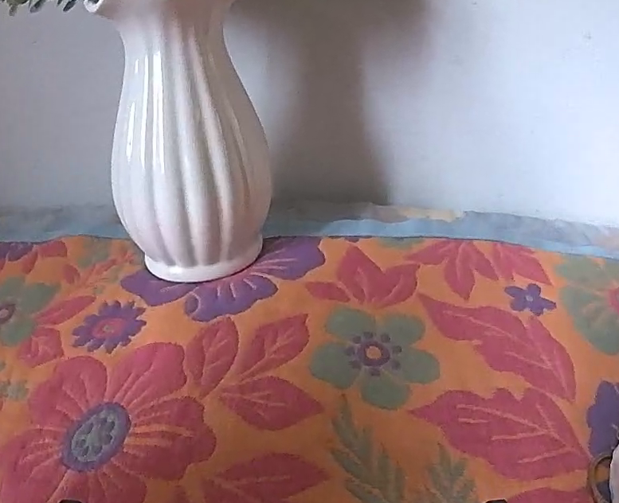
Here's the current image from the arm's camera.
| depth to point [503, 244] (mm) | 314 |
| point [258, 94] depth (from camera) (mm) | 365 |
| point [186, 161] observed depth (mm) | 251 |
| farther from viewpoint point [56, 415] vs point [503, 244] | point [503, 244] |
